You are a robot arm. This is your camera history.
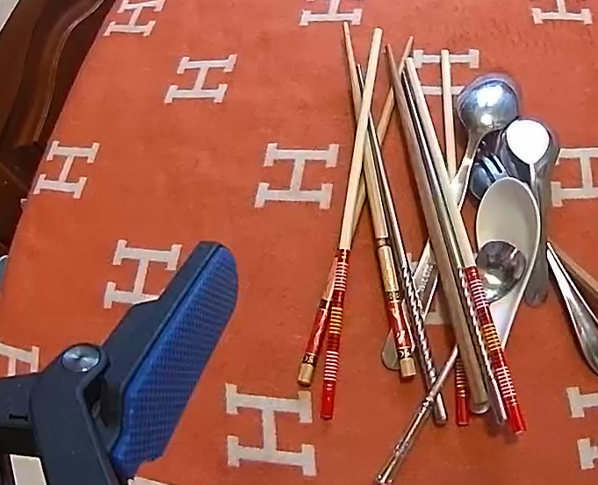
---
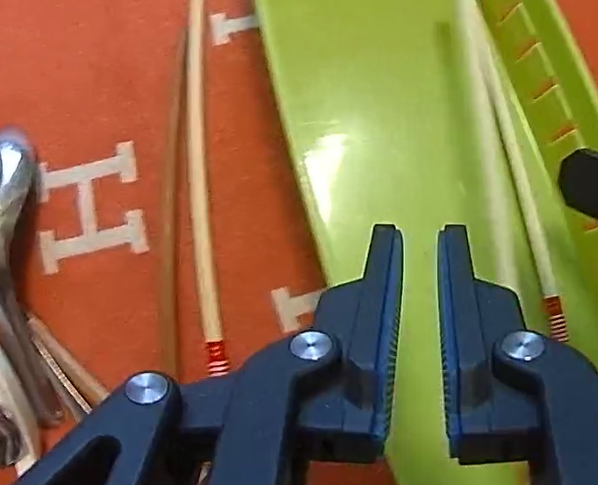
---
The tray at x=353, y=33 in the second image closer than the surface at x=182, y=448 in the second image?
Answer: Nope
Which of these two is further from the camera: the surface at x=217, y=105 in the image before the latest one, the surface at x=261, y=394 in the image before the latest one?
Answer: The surface at x=217, y=105 in the image before the latest one, I'd say.
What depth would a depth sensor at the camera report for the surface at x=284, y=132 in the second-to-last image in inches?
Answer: Close to 13.5 inches.
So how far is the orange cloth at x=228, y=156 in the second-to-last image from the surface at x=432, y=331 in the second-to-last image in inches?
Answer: Estimated: 6.6 inches.
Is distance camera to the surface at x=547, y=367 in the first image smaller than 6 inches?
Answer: Nope
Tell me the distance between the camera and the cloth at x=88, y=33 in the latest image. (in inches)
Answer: Somewhere near 8.6 inches.
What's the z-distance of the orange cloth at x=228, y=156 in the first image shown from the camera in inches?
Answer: 13.6 inches from the camera.
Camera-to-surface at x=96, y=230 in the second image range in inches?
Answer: I'd estimate 8.1 inches.
